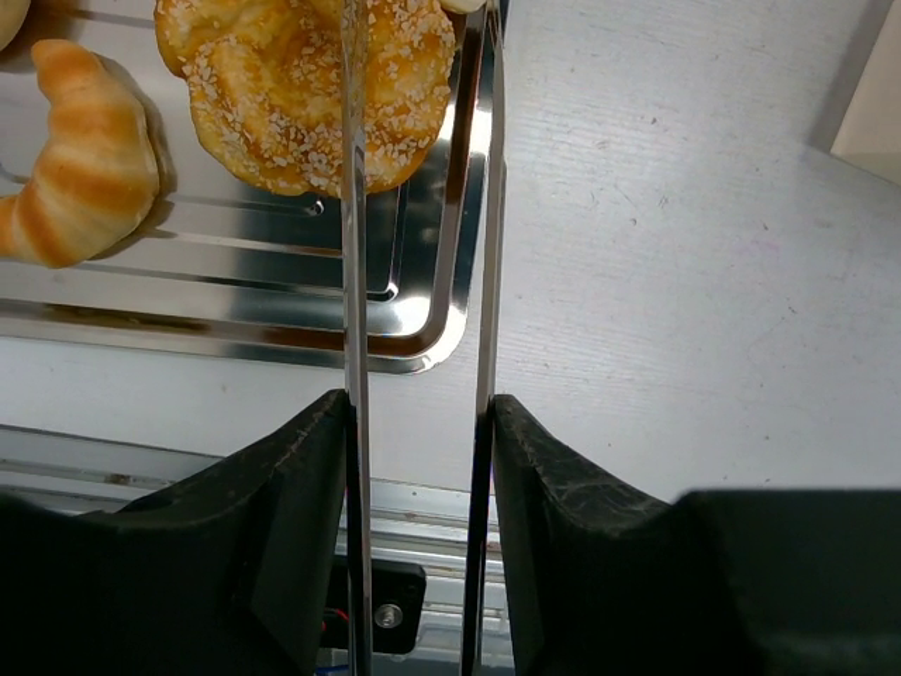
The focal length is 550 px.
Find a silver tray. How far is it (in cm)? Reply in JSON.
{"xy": [230, 273], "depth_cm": 31.8}
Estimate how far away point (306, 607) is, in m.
0.109
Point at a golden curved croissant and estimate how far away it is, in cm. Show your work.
Position in the image: (92, 189)
Endpoints: (65, 266), (105, 71)
Span in the image = √((105 - 65)² + (266 - 71)²) = 199 px
True span ≈ 9.9 cm
Distance from the camera = focal length × true span / span in the image = 550 × 9.9 / 199 = 27.4 cm
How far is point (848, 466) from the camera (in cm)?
37.6
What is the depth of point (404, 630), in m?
0.387
